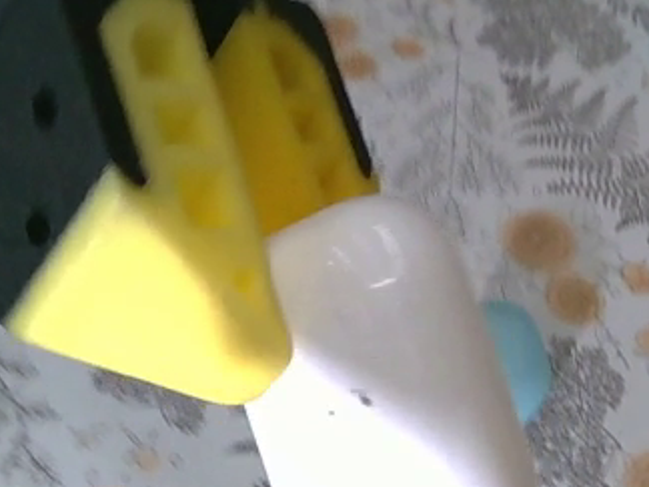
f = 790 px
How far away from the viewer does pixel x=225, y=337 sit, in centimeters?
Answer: It's about 11.3 centimeters away.
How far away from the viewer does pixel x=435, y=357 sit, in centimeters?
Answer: It's about 11.2 centimeters away.
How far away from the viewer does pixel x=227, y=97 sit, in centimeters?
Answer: It's about 14.4 centimeters away.
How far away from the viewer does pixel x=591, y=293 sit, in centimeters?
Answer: It's about 39.3 centimeters away.
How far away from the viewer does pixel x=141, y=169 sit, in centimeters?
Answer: It's about 11.1 centimeters away.
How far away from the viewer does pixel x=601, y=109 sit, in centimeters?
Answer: It's about 47.8 centimeters away.
